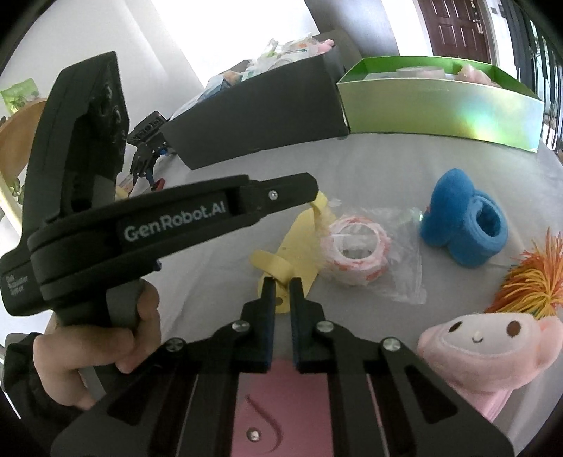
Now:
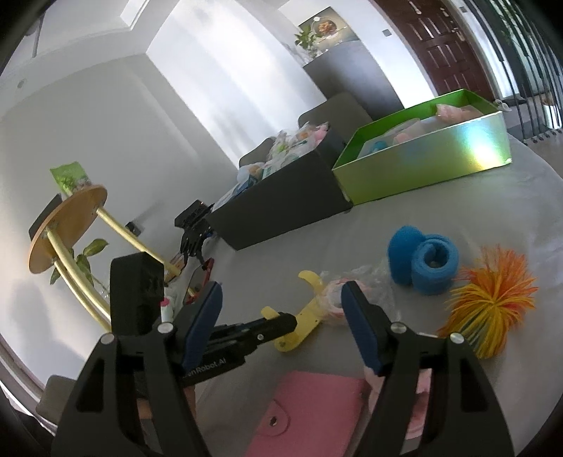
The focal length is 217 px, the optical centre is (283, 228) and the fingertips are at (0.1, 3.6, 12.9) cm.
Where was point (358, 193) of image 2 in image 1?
[360, 119]
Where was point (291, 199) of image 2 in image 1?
[274, 111]
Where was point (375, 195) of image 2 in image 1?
[381, 127]
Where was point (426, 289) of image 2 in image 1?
[468, 259]
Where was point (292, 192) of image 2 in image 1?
[277, 101]
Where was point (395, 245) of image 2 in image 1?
[452, 188]
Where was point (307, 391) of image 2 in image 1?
[301, 396]
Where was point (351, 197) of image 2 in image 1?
[349, 122]
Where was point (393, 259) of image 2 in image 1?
[444, 207]
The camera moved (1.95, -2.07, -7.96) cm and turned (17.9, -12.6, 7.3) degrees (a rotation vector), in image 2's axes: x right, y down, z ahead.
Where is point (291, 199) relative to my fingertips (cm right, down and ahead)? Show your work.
Same point in image 1: (274, 111)
Lens distortion: too large to triangulate
Depth ≈ 36.8 cm
Right of the camera = (x - centre x) × depth / focal length = (291 - 283) × 36.8 / 217 = 1.4 cm
Down from the camera = (y - centre y) × depth / focal length = (199 - 228) × 36.8 / 217 = -4.9 cm
From the fingertips = (right, down, depth) - fingertips = (1.4, -4.9, 36.8) - (0.1, 3.6, 12.9) = (1.3, -8.5, 23.9) cm
Between the fingers? no
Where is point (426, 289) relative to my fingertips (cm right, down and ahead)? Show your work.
Same point in image 1: (468, 259)
Lens distortion: too large to triangulate
Depth ≈ 13.8 cm
Right of the camera ≈ 11.2 cm
Down from the camera ≈ 4.8 cm
From the fingertips = (right, down, depth) - fingertips = (11.2, 4.8, 13.8) - (0.1, 3.6, 12.9) = (11.1, 1.2, 0.9) cm
Between the fingers? no
